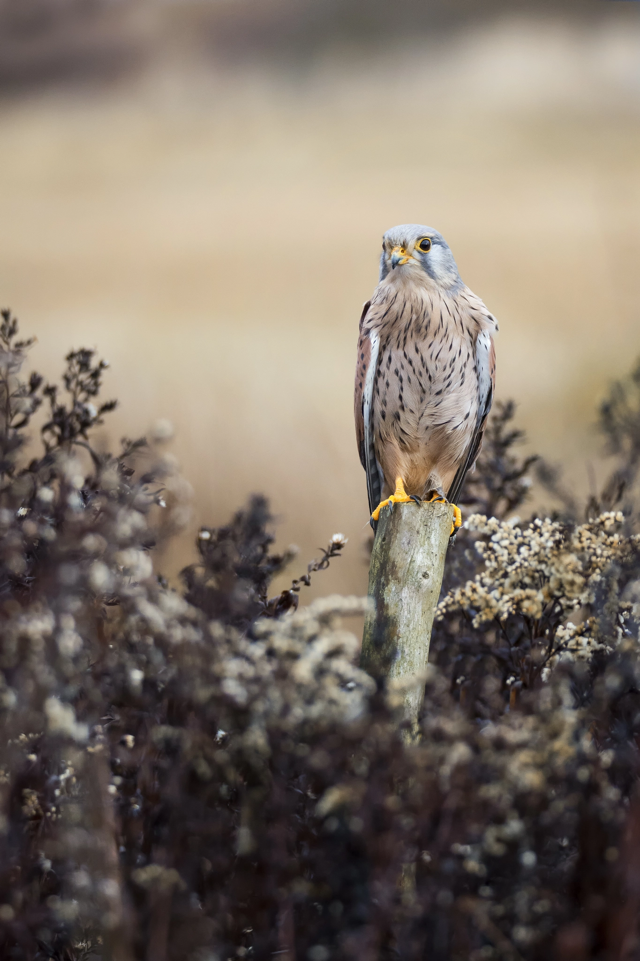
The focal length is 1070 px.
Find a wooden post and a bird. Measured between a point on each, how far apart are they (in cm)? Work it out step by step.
Wooden post: at (406, 593), depth ≈ 74.8 cm
Bird: at (420, 374), depth ≈ 90.6 cm
Gap in the image plane ≈ 17.1 cm
Depth gap = 90.6 - 74.8 = 15.8 cm
Total distance = √(gap in the image plane² + depth gap²) = √(17.1² + 15.8²) = 23.3 cm
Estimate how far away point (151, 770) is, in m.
0.618
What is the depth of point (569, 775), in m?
0.581
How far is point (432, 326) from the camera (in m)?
0.898
